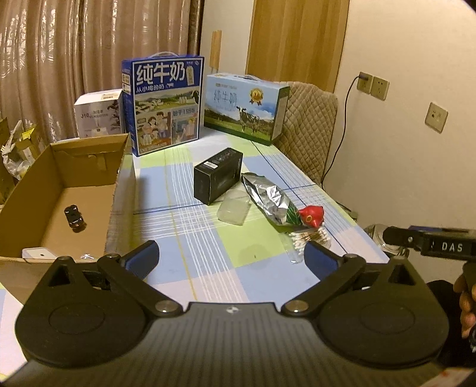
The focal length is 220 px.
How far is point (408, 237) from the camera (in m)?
0.167
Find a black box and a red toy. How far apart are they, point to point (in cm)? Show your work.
Black box: at (219, 176), depth ≈ 46.4 cm
Red toy: at (311, 216), depth ≈ 40.8 cm
Offset in the image plane ≈ 19.7 cm
Depth offset = 46.4 - 40.8 = 5.6 cm
Distance = √(offset in the image plane² + depth offset²) = √(19.7² + 5.6²) = 20.5 cm
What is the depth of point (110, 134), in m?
0.542
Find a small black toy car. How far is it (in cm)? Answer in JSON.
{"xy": [74, 217], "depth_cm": 36.1}
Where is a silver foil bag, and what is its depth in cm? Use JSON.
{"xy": [268, 196], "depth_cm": 46.9}
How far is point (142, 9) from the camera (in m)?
1.037
